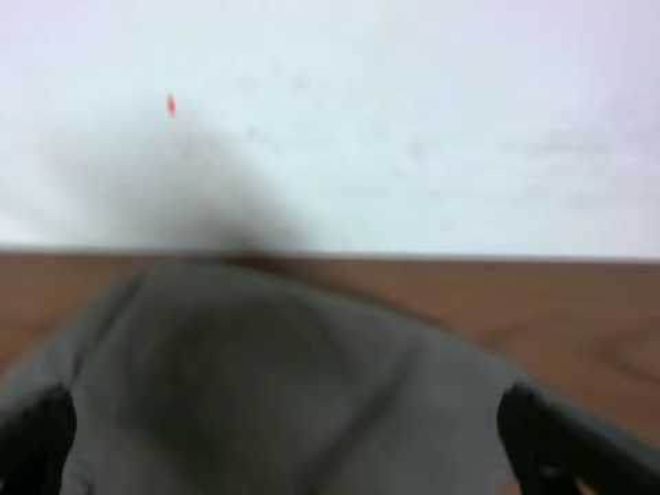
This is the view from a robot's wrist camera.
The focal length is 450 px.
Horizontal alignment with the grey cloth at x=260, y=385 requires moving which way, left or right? left
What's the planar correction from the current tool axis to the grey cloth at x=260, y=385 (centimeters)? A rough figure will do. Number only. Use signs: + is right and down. -2, 15
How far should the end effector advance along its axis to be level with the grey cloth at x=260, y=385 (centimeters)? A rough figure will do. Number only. 16
